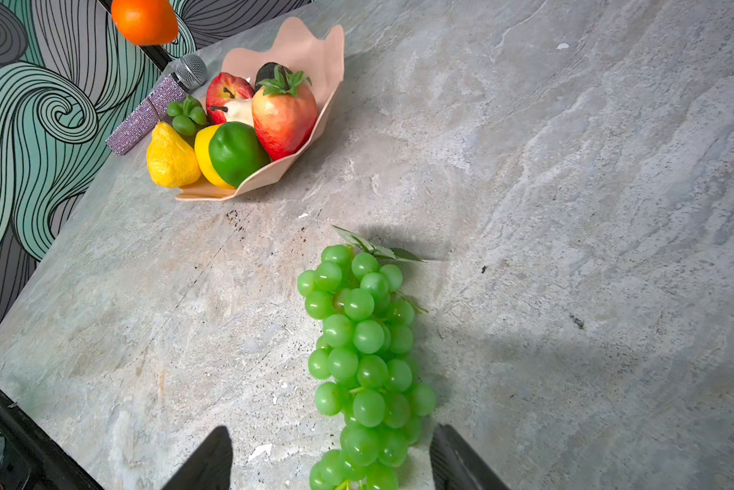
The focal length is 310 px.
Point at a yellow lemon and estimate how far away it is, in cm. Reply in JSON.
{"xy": [171, 159], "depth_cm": 31.8}
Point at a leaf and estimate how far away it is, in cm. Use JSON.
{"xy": [403, 255], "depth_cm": 24.5}
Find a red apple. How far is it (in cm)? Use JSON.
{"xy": [228, 87], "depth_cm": 36.0}
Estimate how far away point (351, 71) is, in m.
0.396
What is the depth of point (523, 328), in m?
0.192
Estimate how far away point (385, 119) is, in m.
0.329
